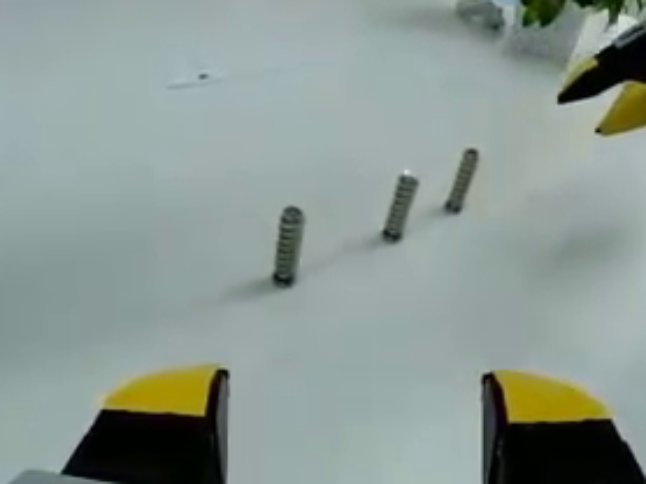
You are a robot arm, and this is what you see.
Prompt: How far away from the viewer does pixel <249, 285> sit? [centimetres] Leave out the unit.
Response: 32.4

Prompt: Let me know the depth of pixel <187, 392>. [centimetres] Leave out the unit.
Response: 10.1

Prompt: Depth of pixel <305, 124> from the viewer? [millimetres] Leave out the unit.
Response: 498

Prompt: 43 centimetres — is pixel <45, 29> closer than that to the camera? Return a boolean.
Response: False

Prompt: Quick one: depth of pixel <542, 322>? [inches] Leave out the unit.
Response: 12.8

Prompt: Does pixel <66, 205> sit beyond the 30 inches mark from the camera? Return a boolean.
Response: False

